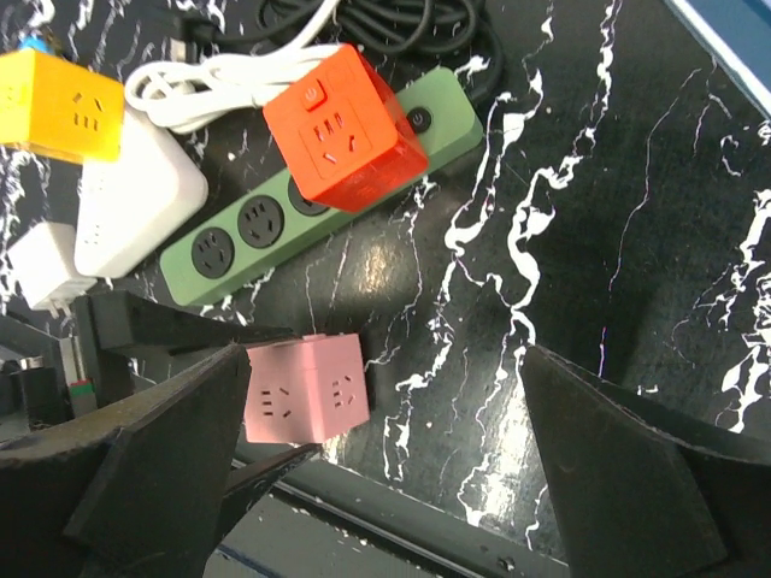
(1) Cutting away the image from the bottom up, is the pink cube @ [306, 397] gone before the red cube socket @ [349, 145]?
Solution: Yes.
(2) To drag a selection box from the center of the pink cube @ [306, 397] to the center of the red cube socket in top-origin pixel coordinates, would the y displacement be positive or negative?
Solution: Negative.
